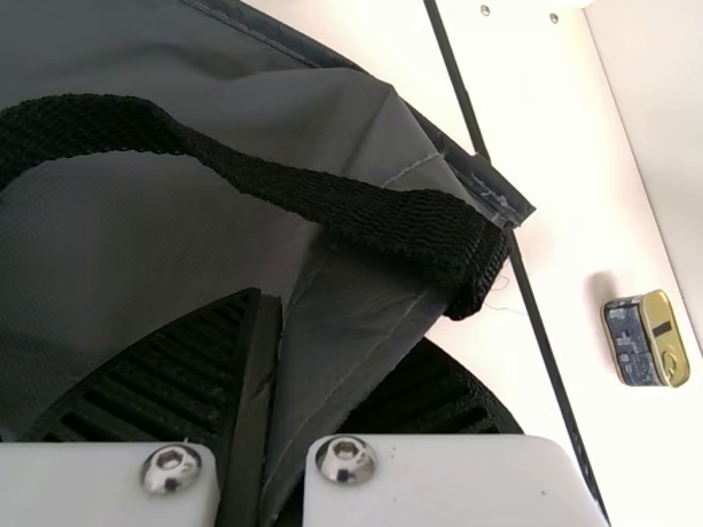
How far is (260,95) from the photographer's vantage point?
1.116 ft

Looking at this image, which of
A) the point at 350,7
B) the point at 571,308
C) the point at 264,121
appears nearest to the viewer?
the point at 264,121

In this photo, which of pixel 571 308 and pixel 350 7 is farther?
pixel 571 308

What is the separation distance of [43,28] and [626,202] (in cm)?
63.8

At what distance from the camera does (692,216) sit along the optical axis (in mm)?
656

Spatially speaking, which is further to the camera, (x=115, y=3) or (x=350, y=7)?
(x=350, y=7)

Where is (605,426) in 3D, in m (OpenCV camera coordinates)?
(0.256, 0.164, 0.537)

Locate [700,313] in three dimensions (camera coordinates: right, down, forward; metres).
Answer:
(0.434, 0.062, 0.667)

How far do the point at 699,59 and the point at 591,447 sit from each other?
468mm

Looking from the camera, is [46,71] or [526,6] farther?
[526,6]

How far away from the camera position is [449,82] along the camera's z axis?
51.9 cm

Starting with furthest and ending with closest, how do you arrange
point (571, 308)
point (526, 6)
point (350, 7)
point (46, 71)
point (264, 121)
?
point (526, 6), point (571, 308), point (350, 7), point (264, 121), point (46, 71)

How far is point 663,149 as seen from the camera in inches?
26.29

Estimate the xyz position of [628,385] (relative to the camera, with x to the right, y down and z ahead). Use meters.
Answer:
(0.290, 0.128, 0.559)

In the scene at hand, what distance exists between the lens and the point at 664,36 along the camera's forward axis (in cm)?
64.9

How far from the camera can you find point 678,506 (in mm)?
575

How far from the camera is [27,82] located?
0.871 ft

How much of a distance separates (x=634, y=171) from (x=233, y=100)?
22.33 inches

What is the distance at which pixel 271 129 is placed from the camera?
1.090ft

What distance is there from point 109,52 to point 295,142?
4.77 inches

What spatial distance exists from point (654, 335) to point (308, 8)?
0.452 metres

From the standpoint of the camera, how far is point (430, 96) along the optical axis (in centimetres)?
49.9

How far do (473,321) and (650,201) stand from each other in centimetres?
38.1
